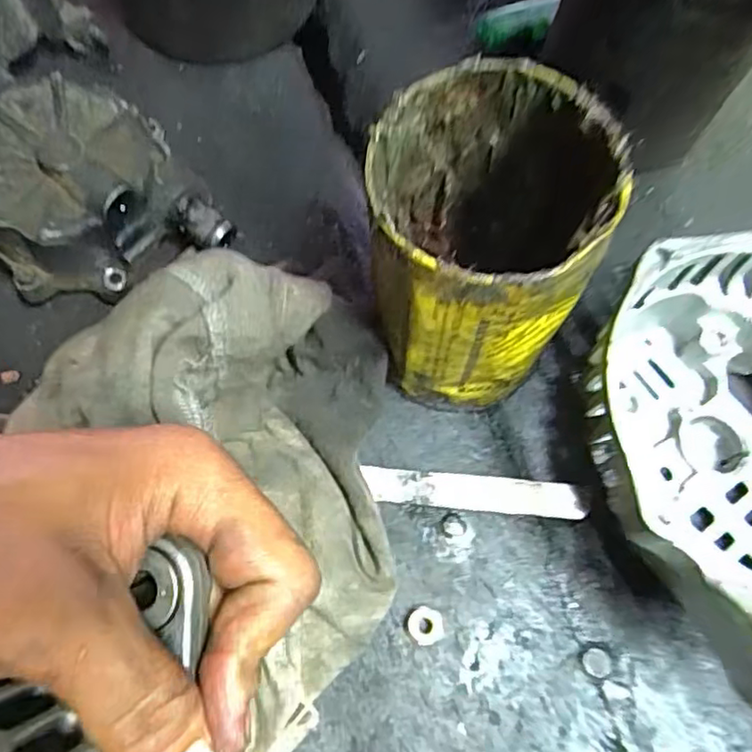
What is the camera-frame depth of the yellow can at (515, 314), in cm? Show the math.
Opposite edges: (490, 56), (490, 405)
Physical size across the view ≈ 12.4 cm
Size in pixels = 405 - 56 = 349 px
Focal length ≈ 640 px
Distance = focal length * physical size / size in pixels = 640 * 12.4 / 349 = 22.7 cm
